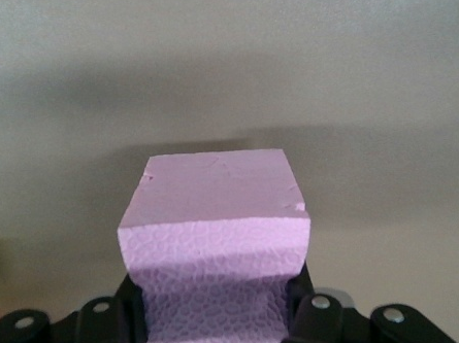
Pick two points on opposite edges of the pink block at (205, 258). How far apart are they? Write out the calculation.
Real size ≈ 5.7 cm
Endpoints: (123, 258), (304, 258)
Apparent size = 304 − 123 = 181 px
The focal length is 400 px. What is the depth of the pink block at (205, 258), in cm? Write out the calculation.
Depth = focal length × real size ÷ apparent size = 400 × 5.7 ÷ 181 = 12.6 cm
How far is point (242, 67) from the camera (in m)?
0.23
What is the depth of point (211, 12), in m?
0.22
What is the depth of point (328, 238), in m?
0.25
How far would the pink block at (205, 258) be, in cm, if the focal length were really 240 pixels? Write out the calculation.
Depth = focal length × real size ÷ apparent size = 240 × 5.7 ÷ 181 = 7.6 cm
